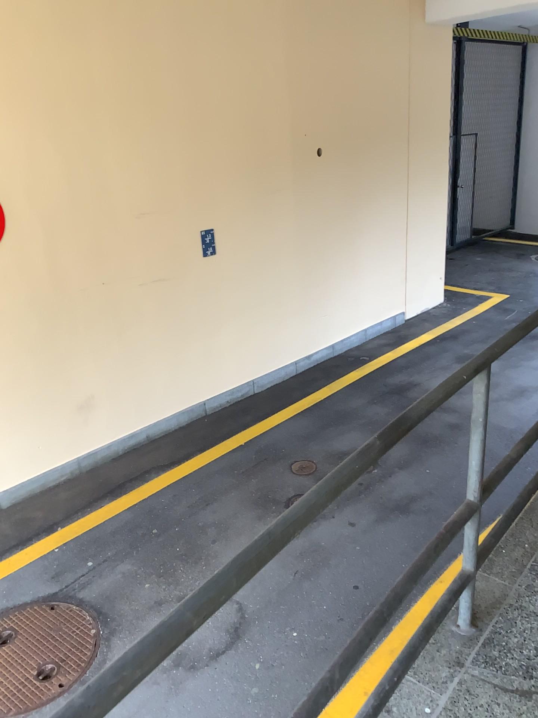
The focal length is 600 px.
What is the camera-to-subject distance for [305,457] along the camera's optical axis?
4641 mm

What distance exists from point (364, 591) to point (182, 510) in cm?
146

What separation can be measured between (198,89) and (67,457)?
3.10m

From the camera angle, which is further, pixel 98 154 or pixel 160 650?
pixel 98 154

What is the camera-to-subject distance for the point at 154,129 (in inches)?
180

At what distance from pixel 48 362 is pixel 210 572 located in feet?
6.44

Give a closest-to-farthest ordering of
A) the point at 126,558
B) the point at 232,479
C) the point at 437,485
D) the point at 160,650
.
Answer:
the point at 160,650 < the point at 126,558 < the point at 437,485 < the point at 232,479

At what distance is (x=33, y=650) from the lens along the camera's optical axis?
310 centimetres

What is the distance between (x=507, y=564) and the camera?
83.9 inches

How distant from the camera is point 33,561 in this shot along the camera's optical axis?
3732 mm

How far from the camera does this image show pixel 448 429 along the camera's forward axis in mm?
4926

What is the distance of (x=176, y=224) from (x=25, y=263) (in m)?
1.29

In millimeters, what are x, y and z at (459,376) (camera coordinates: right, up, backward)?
(461, -59, -1434)

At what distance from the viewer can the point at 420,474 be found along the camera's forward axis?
170 inches

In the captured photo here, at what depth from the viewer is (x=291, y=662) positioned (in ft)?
9.51

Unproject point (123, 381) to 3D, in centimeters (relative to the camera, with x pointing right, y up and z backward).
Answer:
(-118, -25, -487)

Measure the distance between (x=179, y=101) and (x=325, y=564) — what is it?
3.57m

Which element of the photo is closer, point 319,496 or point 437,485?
point 319,496

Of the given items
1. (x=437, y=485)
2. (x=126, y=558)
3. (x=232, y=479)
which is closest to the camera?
(x=126, y=558)

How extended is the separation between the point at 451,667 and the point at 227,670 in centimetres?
149

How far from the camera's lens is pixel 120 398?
4.89 m

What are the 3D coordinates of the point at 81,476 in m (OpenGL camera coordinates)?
(-1.46, -0.99, -4.68)

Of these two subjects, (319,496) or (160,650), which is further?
(319,496)
